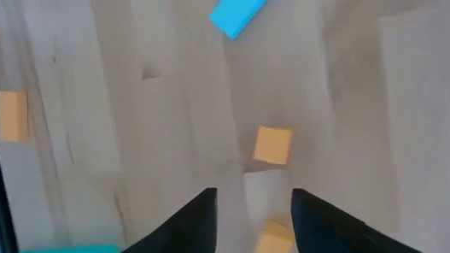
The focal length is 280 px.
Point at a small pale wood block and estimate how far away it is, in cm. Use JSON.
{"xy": [13, 99], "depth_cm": 33.5}
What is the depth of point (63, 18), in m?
0.315
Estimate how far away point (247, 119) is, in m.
0.282
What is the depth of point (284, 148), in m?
0.251
